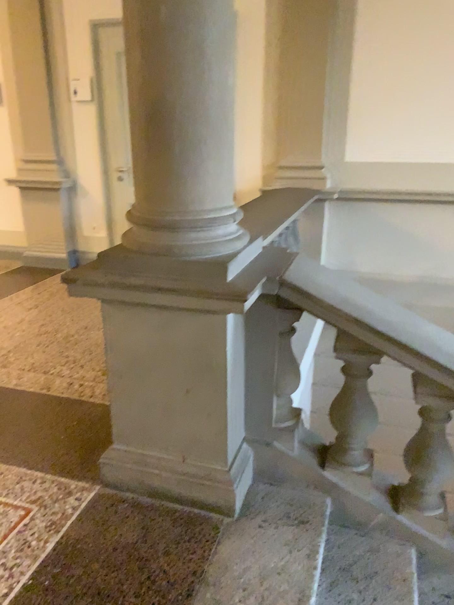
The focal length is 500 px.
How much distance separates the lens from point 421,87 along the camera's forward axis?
3.83m

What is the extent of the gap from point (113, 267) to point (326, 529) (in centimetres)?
128

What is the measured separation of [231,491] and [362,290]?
0.89 metres

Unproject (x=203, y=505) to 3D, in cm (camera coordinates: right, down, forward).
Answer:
(-9, 80, 190)

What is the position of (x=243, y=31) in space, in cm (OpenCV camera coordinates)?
(14, -213, 403)

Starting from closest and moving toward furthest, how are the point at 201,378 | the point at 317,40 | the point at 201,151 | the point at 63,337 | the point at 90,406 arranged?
the point at 201,151
the point at 201,378
the point at 90,406
the point at 63,337
the point at 317,40

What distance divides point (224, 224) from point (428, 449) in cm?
113

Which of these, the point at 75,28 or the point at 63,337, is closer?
the point at 63,337

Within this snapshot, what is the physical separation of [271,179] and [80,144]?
190 centimetres

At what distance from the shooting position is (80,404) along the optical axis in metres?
2.62

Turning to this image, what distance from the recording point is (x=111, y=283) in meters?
1.67

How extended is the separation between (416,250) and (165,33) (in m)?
3.24

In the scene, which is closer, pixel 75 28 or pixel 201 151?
pixel 201 151

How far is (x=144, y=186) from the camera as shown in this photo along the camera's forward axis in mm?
1690

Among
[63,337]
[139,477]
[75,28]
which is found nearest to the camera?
[139,477]

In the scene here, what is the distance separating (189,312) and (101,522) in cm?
86

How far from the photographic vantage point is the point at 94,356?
316 cm

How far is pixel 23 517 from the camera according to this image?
1.88 m

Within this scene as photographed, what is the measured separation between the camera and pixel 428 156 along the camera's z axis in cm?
397

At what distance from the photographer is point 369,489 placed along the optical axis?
2.03m

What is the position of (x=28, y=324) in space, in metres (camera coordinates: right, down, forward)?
(-1.45, 0.20, 3.67)

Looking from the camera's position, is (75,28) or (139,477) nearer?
(139,477)

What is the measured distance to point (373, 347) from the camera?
1739 mm
